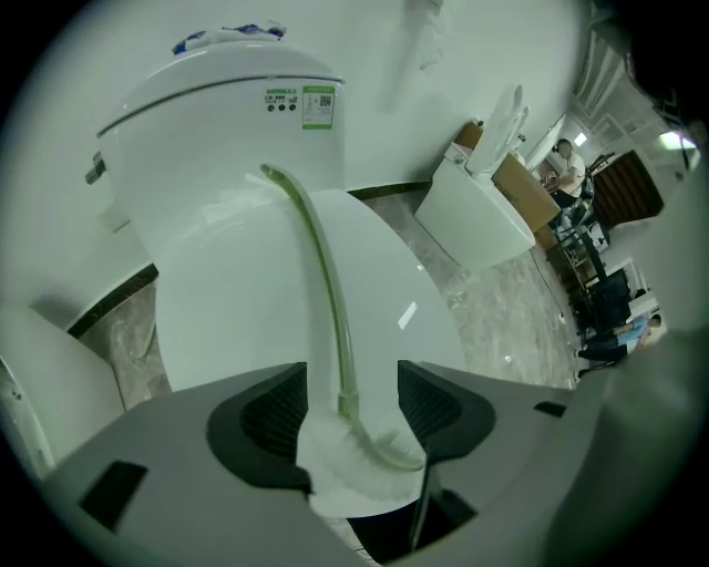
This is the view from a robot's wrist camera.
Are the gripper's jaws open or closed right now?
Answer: Open, with a gap between them.
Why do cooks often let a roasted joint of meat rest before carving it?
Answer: Resting helps the meat hold on to its juices, so it stays moister when sliced.
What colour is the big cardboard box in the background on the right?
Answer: The cardboard box is brown.
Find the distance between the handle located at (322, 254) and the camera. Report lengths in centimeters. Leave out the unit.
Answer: 20.8
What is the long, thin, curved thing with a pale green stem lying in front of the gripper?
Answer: It is a cleaning brush, like one used for scrubbing a toilet.
